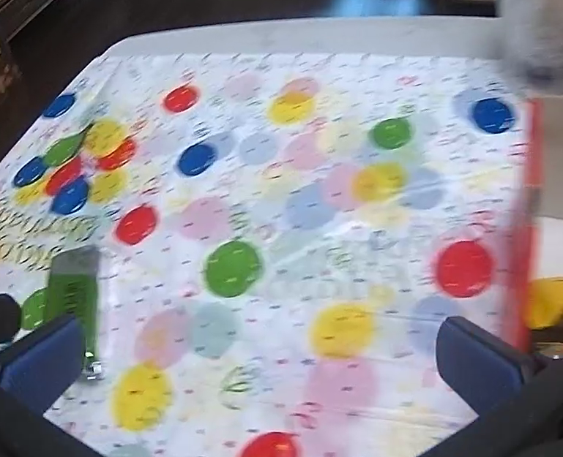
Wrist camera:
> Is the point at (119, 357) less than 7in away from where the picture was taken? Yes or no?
no
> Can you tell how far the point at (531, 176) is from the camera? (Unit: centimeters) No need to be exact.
Estimated at 28cm.
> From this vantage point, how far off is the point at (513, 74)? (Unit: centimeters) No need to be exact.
51cm from the camera.
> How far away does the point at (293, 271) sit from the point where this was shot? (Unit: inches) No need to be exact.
It's roughly 16in from the lens.
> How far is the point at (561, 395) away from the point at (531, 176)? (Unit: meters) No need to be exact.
I get 0.23m.
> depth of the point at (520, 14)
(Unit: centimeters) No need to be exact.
It's roughly 44cm from the lens.
